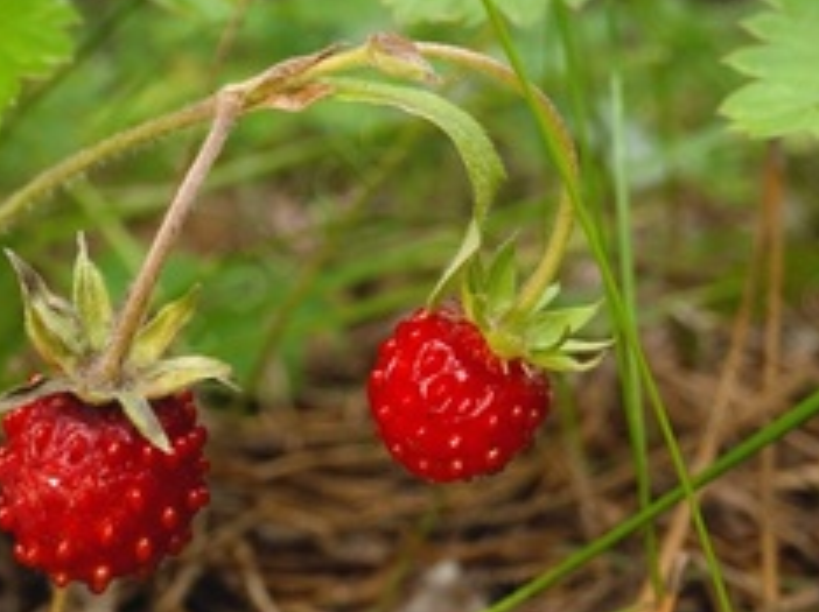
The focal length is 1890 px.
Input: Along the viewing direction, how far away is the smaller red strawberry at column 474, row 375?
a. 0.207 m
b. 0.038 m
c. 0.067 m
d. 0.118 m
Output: d
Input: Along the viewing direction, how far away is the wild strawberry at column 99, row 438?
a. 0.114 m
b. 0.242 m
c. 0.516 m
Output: a
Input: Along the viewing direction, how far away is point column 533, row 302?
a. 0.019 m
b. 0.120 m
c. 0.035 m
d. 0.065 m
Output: b
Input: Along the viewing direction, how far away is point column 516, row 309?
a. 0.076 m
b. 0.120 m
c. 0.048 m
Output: b
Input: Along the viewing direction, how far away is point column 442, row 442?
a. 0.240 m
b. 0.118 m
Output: b
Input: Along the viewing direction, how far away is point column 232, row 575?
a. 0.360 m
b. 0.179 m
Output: b
